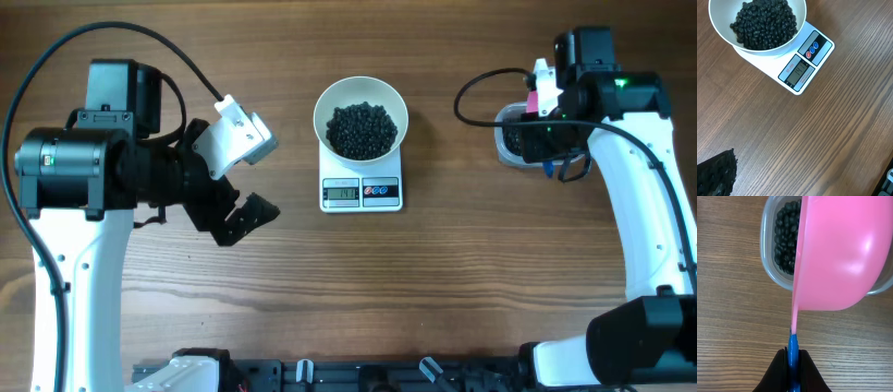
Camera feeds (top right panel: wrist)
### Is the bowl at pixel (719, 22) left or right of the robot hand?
Left.

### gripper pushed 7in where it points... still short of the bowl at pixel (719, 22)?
Yes.

